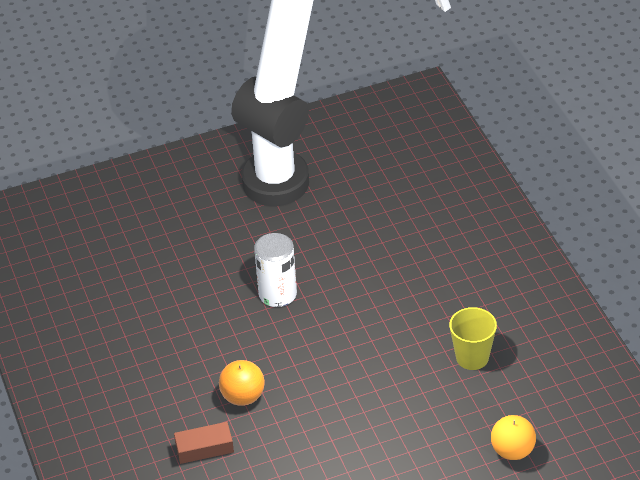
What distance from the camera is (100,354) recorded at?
3.251 meters

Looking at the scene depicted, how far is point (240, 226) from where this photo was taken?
3.452m

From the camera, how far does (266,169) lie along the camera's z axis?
345.4 centimetres

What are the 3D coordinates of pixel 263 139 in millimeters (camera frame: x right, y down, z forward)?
(-100, -177, 3402)

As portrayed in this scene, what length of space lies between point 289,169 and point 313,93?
53.40 inches

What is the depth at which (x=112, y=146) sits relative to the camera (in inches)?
184.97

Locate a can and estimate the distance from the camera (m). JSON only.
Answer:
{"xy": [275, 269], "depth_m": 3.238}

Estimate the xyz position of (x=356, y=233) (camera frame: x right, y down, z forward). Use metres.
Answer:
(0.065, -0.012, 3.427)

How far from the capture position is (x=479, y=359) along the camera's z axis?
316.8cm

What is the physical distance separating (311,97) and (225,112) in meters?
0.218

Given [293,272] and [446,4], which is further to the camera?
[446,4]

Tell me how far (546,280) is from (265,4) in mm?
1943

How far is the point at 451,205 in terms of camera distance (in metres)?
3.467

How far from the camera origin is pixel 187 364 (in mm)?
3227

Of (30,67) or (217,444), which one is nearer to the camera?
(217,444)

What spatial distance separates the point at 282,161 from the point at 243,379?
49.5 cm

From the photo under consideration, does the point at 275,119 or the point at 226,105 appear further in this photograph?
the point at 226,105

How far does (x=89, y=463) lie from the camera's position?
10.130ft
